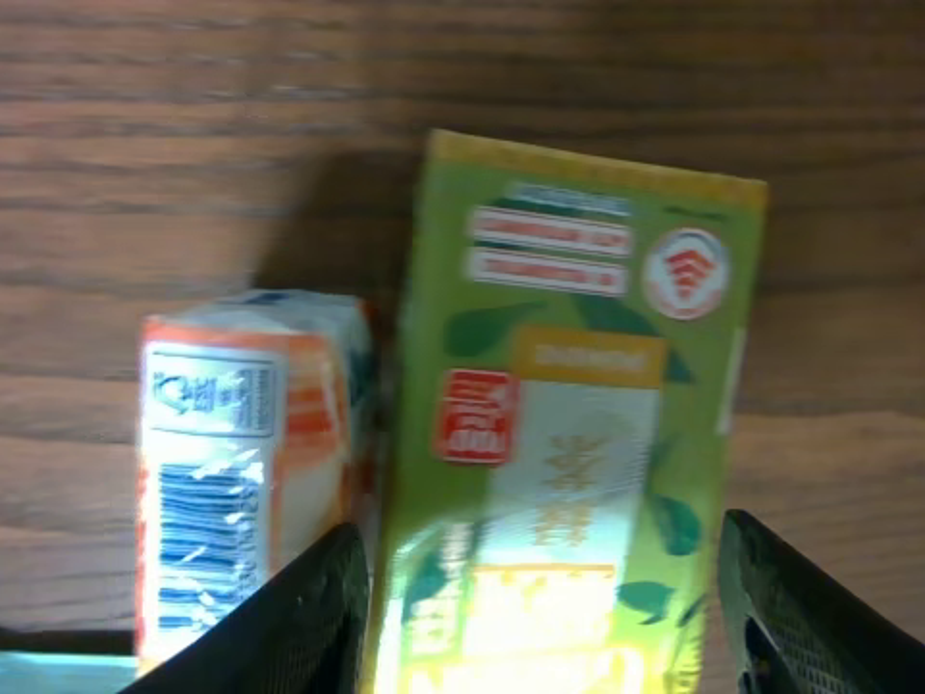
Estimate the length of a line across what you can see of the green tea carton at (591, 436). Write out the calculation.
Actual size ≈ 5.6 cm
Endpoints: (399, 411), (725, 454)
Size in the image = √((725 - 399)² + (454 - 411)²) = 329 px
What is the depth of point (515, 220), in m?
0.09
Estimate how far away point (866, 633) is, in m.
0.06
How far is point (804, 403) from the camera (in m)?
0.15
